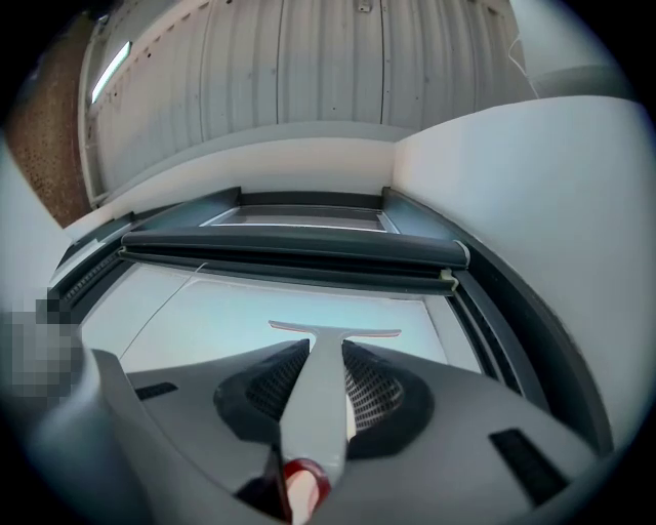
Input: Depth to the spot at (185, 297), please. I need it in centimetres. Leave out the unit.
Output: 22.7
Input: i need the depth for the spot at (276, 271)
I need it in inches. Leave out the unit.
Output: 7.8
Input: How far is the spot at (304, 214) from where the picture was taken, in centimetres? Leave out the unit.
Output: 75.7
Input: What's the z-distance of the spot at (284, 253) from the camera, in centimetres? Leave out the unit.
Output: 20.6
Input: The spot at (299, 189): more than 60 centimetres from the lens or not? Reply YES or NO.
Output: YES
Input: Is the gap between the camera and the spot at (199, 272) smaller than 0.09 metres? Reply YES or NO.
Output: NO
